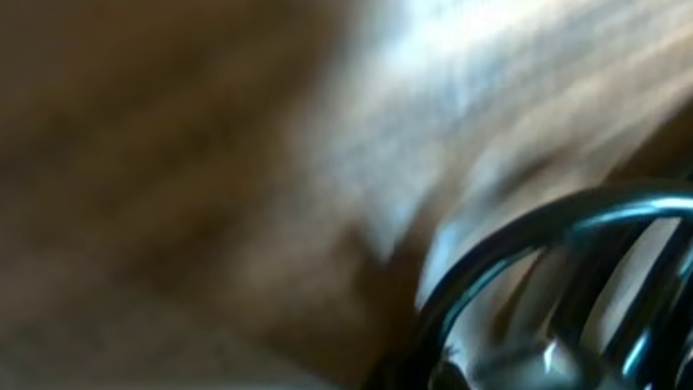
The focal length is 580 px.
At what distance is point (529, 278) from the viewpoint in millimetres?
95

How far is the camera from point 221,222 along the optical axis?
79 millimetres

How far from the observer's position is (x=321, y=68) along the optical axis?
7.2 cm

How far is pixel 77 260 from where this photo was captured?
7.8cm

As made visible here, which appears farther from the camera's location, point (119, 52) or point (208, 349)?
point (208, 349)

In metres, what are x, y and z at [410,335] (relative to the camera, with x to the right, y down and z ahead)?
(0.010, 0.022, 0.092)

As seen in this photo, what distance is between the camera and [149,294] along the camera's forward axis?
8.2 centimetres

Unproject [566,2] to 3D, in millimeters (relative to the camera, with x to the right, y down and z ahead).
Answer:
(29, -25, 73)

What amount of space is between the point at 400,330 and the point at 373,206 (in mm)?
23

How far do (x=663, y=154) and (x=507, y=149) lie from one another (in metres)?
0.028

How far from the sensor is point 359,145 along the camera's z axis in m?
0.077

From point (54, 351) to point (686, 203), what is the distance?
9.3 centimetres

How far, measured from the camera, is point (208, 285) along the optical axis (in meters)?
0.083

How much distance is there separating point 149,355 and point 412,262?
0.130 ft

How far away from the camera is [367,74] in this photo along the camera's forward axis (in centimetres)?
7.3

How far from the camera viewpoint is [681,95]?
0.082 meters

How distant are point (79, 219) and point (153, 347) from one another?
2.2 cm

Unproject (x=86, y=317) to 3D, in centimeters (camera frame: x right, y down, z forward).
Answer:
(-3.4, 1.6, 8.2)

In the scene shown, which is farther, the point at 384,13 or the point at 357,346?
the point at 357,346
